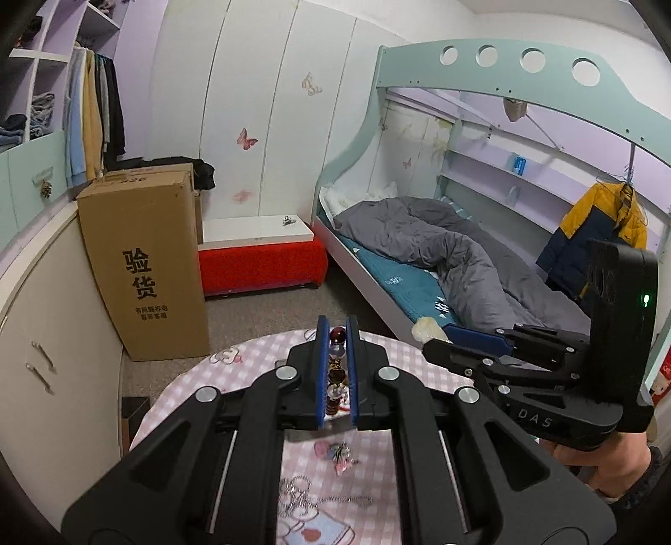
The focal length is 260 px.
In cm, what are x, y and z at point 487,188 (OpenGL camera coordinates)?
(115.6, 54.4, -170.5)

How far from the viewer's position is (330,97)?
1.38m

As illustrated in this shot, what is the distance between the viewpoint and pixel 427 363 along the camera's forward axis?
0.41 meters

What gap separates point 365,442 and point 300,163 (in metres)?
1.55

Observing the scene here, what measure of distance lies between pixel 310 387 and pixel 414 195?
7.186 feet

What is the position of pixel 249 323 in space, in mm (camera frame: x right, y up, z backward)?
(-479, -354, -1330)

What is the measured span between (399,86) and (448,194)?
1.17 metres

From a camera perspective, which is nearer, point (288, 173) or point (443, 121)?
point (288, 173)

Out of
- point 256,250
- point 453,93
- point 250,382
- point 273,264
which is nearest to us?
point 250,382

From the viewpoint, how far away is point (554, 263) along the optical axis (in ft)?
3.60

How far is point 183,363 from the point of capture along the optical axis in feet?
3.32

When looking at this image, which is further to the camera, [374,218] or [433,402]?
[374,218]

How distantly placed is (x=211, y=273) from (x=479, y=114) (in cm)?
199.8

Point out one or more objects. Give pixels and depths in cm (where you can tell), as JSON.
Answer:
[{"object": "pink checked table", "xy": [251, 368], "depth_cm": 34.9}, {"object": "pendant", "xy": [428, 329], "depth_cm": 17.6}, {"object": "dark red bead bracelet", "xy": [336, 368]}, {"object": "silver chain", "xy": [302, 498]}, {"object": "red bench", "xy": [260, 264], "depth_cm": 137.5}, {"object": "bunk bed", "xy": [489, 78], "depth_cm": 73.9}]

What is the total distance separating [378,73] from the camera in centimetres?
137.3

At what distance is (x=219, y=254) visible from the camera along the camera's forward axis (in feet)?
4.04

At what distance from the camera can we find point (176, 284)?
85.1 centimetres

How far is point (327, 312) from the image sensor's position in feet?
5.00
